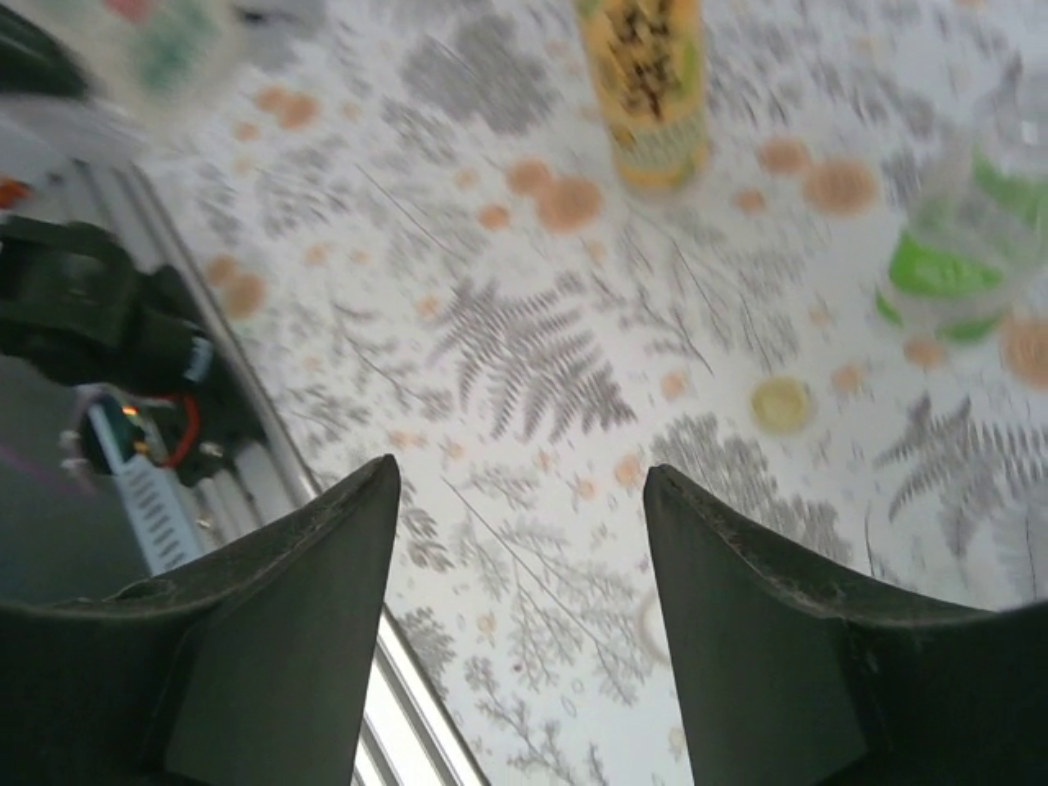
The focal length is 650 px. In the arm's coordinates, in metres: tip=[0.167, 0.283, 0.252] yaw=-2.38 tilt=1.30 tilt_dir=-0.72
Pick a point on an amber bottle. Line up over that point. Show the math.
Amber bottle: at (642, 90)
Going straight down, the gripper lands at: (644, 592)
Offset right in the image ≈ 0.029 m
Offset up in the image ≈ 0.240 m
Image right, in the arm's axes = (cos(yaw), sin(yaw)) = (cos(-2.38), sin(-2.38)) = (-0.724, -0.690)
Image up, in the arm's axes = (-sin(yaw), cos(yaw)) = (0.690, -0.724)
Move = offset right × image right + offset up × image up = 0.029 × (-0.724, -0.690) + 0.240 × (0.690, -0.724) = (0.145, -0.194) m
Goal = tip + move = (0.167, 0.283) + (0.145, -0.194) = (0.312, 0.089) m
Length of the move = √(0.145² + (-0.194)²) = 0.242 m
Already lined up (within 0.02 m)? 0.242 ≥ 0.02, so no
